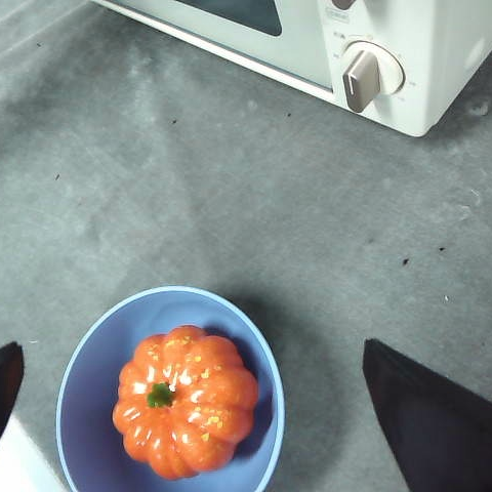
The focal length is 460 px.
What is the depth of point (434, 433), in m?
0.092
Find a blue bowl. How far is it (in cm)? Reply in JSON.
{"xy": [96, 463], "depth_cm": 27.3}
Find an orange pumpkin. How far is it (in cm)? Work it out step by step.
Position in the image: (188, 390)
Edges: (144, 462), (227, 339)
Size in the image = √((227 - 144)² + (462 - 339)²) = 148 px
Actual size ≈ 7.9 cm
Distance = focal length · actual size / size in the image = 460 · 7.9 / 148 = 24.6 cm
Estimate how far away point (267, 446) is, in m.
0.246
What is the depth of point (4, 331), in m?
0.380
